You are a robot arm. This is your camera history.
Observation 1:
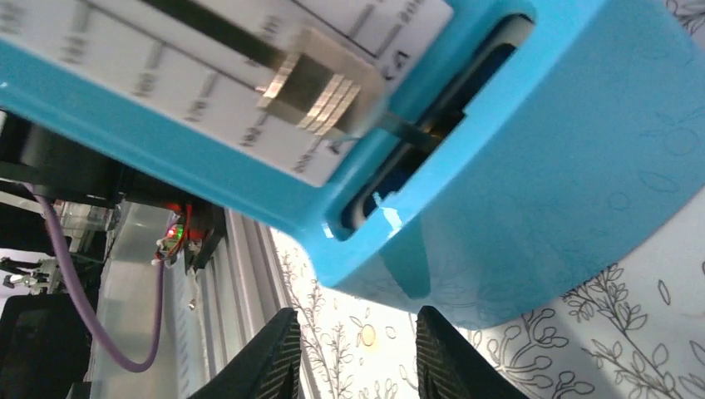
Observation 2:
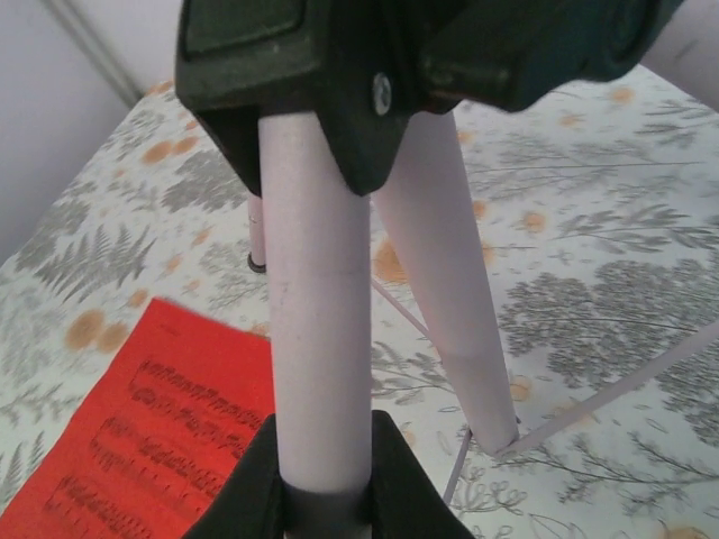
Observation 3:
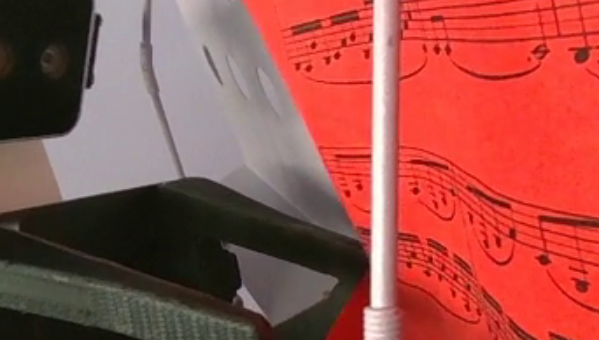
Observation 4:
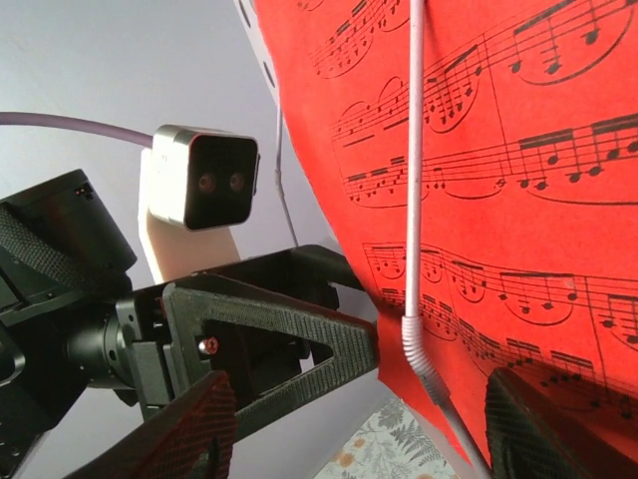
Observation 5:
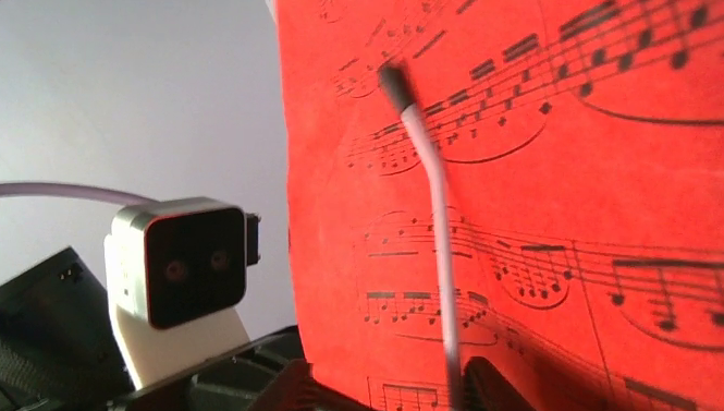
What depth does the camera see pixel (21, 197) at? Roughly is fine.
61 cm.
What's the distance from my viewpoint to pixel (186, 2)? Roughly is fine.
69 cm.
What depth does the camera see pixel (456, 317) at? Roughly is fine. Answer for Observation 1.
11 cm.
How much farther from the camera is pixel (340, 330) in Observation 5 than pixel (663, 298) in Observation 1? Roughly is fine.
6 cm.
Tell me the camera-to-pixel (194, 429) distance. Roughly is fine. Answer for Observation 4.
7 cm.
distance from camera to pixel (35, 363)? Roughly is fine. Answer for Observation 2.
40 cm.
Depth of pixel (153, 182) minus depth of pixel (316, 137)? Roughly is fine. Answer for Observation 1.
26 cm.
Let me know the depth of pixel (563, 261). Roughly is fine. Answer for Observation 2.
30 cm.
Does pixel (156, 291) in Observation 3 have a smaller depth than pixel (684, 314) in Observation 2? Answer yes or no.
Yes.
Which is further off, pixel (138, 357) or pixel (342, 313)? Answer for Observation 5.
Pixel (138, 357).
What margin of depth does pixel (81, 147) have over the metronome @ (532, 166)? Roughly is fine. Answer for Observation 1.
22 cm.
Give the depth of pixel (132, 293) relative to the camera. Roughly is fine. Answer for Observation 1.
52 cm.
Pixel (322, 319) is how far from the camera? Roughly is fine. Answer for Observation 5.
16 cm.
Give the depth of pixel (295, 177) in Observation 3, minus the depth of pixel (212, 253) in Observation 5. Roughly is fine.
10 cm.
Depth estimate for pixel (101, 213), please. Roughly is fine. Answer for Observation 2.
51 cm.
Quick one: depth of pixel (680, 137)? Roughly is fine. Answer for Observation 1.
7 cm.
